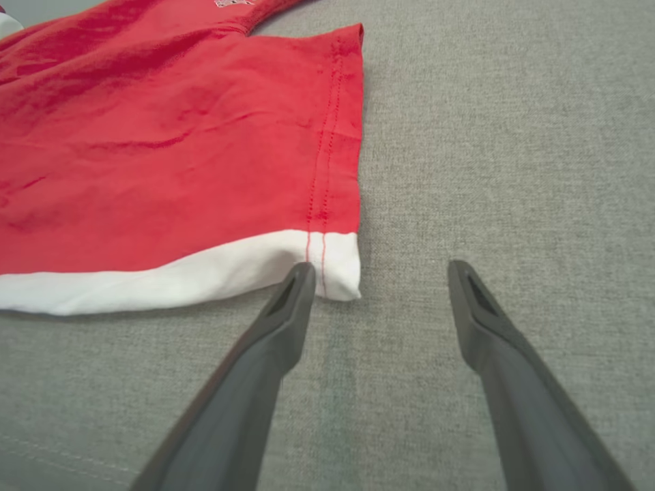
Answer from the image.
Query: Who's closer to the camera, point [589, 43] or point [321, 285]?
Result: Point [321, 285].
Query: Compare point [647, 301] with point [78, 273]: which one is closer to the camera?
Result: Point [647, 301].
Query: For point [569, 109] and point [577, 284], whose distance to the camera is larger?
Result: Point [569, 109].
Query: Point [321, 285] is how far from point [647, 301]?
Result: 10cm.
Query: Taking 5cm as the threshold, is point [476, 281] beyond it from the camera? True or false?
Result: True.
